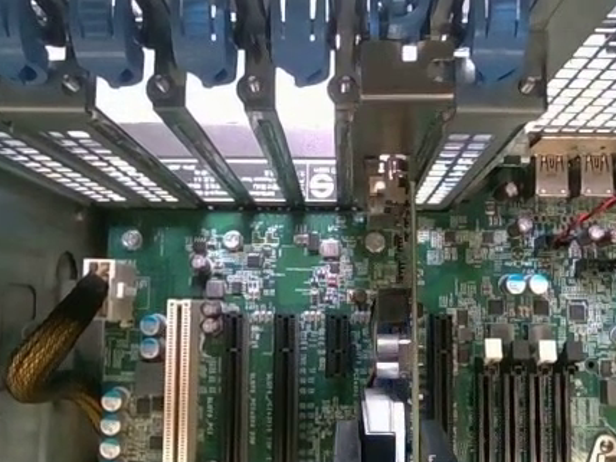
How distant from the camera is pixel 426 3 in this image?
0.119 metres

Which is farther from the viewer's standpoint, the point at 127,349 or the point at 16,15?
the point at 127,349

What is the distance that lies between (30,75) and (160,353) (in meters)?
0.127

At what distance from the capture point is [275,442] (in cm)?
21.9

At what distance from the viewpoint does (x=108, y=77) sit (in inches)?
5.02

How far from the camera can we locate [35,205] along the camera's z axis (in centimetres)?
20.1

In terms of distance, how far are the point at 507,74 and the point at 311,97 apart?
42 mm

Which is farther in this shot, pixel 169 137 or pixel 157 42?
pixel 169 137

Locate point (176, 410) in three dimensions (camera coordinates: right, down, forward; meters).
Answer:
(-0.050, 0.069, 0.215)

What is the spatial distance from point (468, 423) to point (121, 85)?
175 mm

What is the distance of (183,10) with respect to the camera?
0.117 metres

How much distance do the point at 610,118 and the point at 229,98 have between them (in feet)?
0.422

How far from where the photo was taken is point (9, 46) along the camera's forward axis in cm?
12.1

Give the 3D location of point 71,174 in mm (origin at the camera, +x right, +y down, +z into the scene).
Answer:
(-75, -18, 187)

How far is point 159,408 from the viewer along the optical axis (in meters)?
0.226

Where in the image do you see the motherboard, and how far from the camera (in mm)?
(560, 300), 224 mm

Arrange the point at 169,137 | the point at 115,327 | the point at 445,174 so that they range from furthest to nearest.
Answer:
the point at 115,327 > the point at 445,174 > the point at 169,137

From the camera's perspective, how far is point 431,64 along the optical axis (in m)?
0.127
